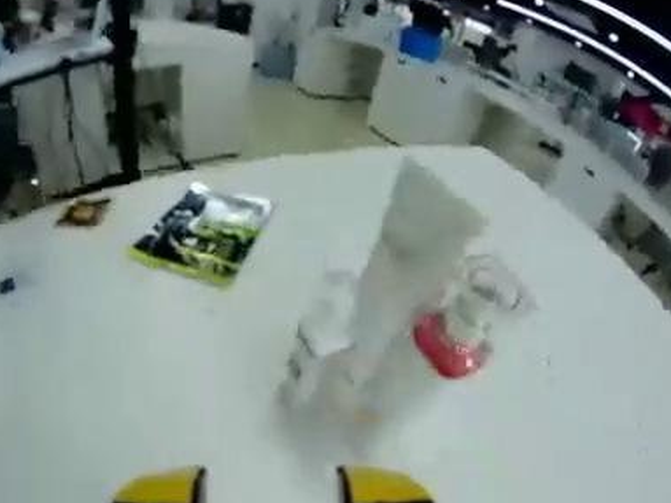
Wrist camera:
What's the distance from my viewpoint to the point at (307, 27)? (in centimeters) Approximately 323.3 centimeters
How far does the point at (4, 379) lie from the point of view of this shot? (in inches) Approximately 7.6 inches
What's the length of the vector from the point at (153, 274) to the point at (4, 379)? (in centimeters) Approximately 17.6 centimeters
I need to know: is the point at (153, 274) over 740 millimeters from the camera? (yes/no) No
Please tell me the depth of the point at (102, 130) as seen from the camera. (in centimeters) Approximately 151.7 centimeters
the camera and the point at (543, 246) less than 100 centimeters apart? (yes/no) Yes
